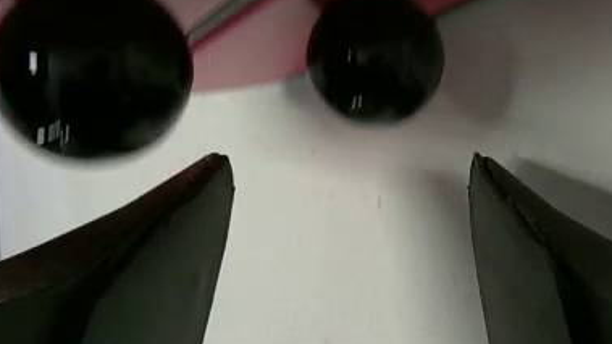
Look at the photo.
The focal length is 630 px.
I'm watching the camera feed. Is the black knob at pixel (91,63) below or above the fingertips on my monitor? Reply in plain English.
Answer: The black knob at pixel (91,63) appears above the fingertips in the camera image.
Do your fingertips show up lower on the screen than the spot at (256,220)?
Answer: No.
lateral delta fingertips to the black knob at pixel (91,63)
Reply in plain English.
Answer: The lateral offset of the black knob at pixel (91,63) from the gripper fingertips is 33 millimeters to the left.
